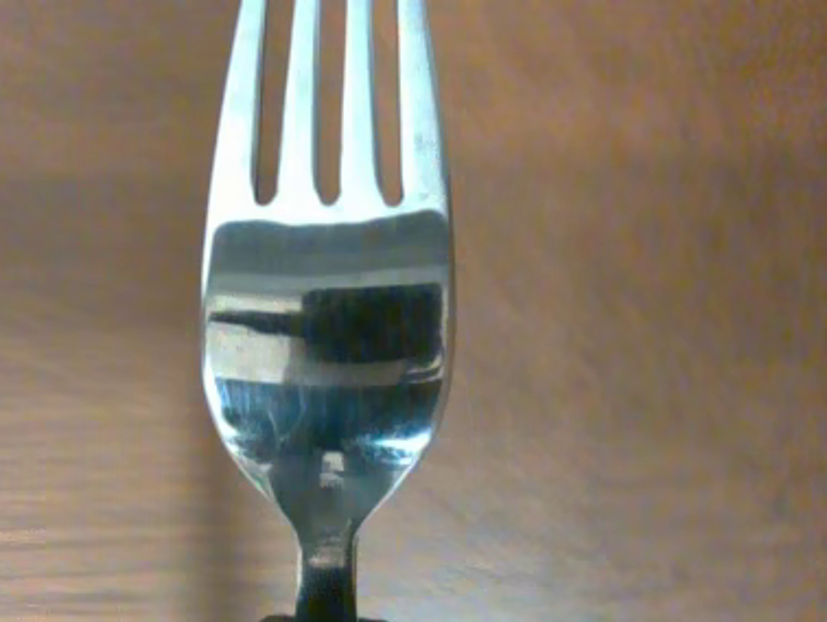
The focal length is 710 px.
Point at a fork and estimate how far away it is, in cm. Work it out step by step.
Position in the image: (329, 272)
Endpoints: (206, 393), (445, 393)
Apparent size = 445 - 206 = 239 px
Actual size ≈ 2.5 cm
Depth = focal length * actual size / apparent size = 710 * 2.5 / 239 = 7.4 cm
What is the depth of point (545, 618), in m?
0.153
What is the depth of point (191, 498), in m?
0.147
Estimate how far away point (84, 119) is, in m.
0.141
